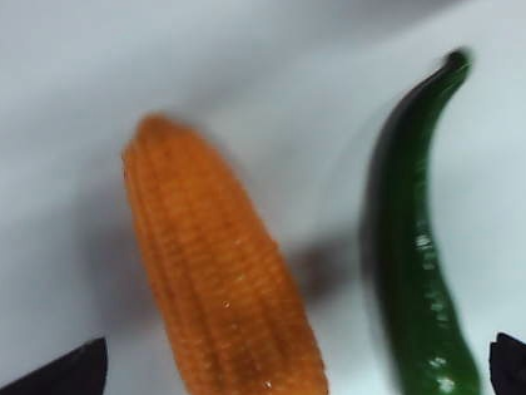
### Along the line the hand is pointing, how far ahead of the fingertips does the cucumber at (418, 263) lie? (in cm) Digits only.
9.0

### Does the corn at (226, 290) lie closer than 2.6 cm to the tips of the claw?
No.

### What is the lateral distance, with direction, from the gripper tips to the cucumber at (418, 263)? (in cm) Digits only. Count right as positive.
4.6

